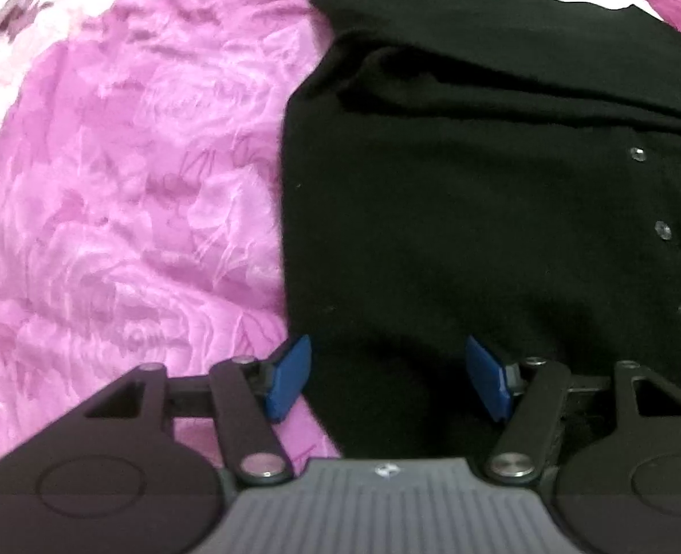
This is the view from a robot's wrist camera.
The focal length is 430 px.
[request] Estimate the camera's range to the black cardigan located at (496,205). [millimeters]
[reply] 202 mm
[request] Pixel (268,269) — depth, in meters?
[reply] 0.195 m
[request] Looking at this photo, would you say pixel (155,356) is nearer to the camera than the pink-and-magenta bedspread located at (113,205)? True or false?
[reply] true
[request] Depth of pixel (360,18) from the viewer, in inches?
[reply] 9.8 in
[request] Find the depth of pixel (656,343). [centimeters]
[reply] 16.6 cm
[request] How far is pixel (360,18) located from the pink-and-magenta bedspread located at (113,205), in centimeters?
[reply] 19.9 cm
